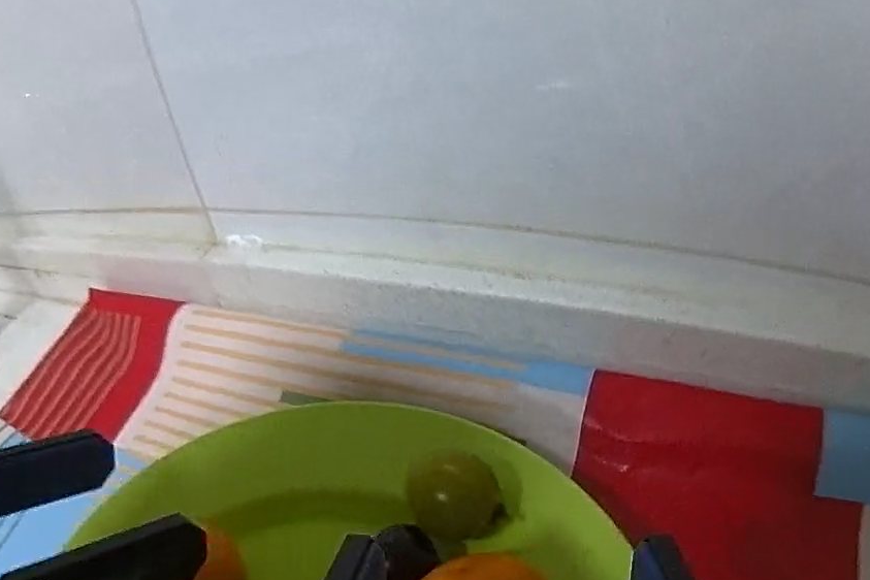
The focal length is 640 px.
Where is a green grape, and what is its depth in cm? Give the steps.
Position in the image: (455, 500)
Opposite edges: (410, 507), (498, 485)
Apparent size = sqrt((498 - 410)**2 + (507 - 485)**2) = 91 px
Actual size ~ 2.6 cm
Depth = focal length * actual size / apparent size = 640 * 2.6 / 91 = 18.3 cm
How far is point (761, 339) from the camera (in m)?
0.203
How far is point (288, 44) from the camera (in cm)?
19.4
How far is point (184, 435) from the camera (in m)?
0.250
